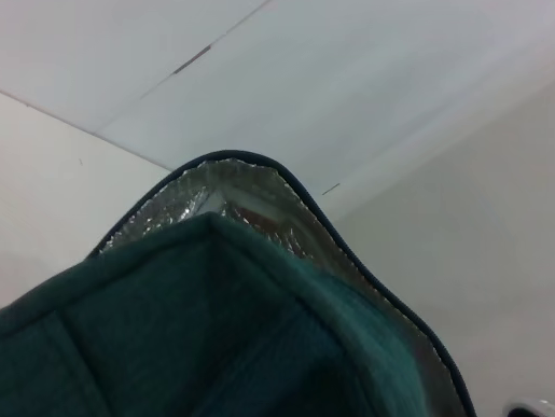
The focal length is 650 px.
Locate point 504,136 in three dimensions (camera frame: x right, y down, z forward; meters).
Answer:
(0.557, -0.177, 1.651)

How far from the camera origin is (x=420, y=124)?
50.76 inches

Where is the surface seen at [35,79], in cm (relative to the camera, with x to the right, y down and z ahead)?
(-19.1, -10.2, 51.9)

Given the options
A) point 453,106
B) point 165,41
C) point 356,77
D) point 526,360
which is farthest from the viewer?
point 526,360

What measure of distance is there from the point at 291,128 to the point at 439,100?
1.327 ft

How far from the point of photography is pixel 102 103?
602mm

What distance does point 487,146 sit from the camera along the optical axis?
165.7 centimetres

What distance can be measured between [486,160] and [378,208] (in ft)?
0.94

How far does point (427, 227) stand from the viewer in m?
1.67

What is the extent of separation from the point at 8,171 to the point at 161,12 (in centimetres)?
18.0

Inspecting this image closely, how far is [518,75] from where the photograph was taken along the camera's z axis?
4.525ft

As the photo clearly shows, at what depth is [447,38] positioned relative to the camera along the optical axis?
94.6cm

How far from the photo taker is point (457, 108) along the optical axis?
133.1cm

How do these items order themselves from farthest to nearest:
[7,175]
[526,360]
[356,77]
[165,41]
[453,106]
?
1. [526,360]
2. [453,106]
3. [356,77]
4. [165,41]
5. [7,175]

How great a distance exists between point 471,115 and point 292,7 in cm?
91.4

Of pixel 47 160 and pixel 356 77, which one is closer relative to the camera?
pixel 47 160

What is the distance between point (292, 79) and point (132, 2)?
0.30 meters

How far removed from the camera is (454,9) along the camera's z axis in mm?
866

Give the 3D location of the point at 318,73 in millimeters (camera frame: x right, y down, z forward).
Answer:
(50, -164, 810)

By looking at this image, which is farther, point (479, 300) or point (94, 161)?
point (479, 300)

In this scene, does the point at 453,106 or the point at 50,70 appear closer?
the point at 50,70

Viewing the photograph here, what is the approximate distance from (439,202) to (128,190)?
1158 mm

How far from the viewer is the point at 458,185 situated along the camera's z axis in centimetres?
166.4
